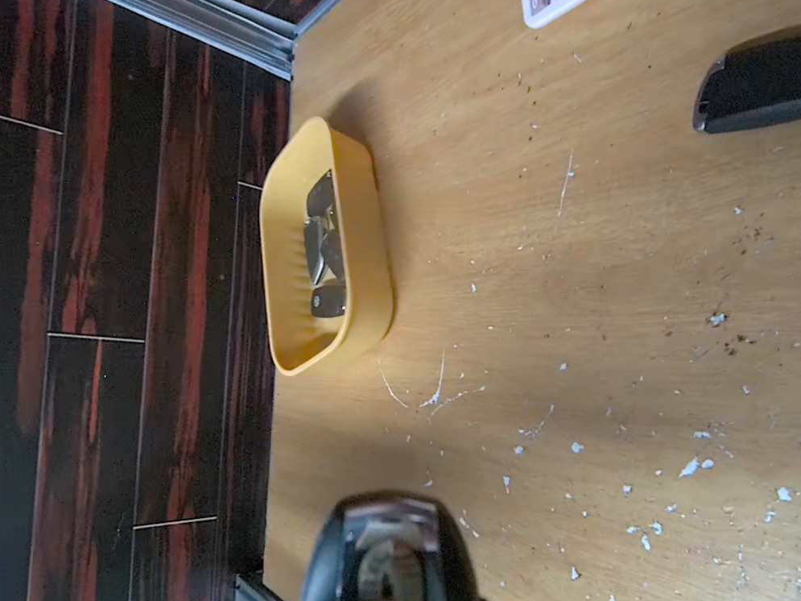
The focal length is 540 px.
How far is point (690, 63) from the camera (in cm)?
33.0
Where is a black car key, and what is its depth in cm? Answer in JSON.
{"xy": [788, 80], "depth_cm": 27.4}
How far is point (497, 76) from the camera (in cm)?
45.5
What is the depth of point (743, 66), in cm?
29.1
